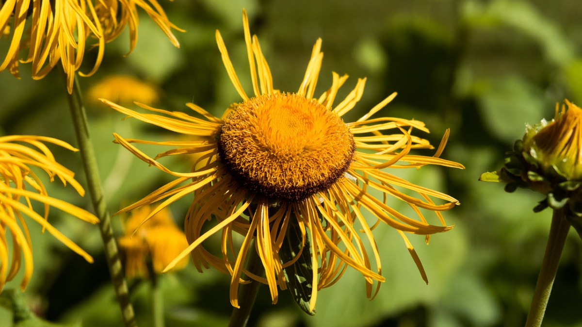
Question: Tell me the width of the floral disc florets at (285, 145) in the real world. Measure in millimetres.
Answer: About 32 mm.

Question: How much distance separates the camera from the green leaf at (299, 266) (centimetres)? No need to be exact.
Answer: About 22 cm.

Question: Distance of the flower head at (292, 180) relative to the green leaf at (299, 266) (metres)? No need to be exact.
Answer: About 0.02 m.

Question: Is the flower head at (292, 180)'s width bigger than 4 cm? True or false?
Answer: True.

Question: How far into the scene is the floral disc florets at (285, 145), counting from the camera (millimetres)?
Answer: About 220 mm.

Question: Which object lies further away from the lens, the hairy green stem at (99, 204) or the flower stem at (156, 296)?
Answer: The flower stem.

